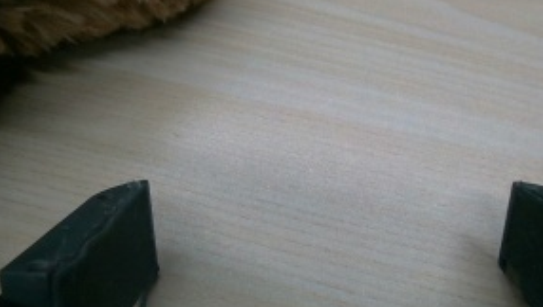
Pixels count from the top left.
Need to know if point column 234, row 14 is further from the camera than point column 399, row 107. Write 1 for yes and 0 for no. -> 1
Along the viewing direction, how far away is point column 369, row 61? -> Approx. 16.3 cm
Can you estimate how far point column 42, row 146 is from point column 234, row 14? -> Approx. 9.3 cm
Am I right that point column 42, row 146 is closer to the camera than point column 490, row 304, or not? Write 1 for yes and 0 for no. -> 0
How far back from the lens is point column 477, row 16? -> Approx. 17.2 cm
Looking at this photo, what's the depth of point column 200, row 258? -> Approx. 12.8 cm
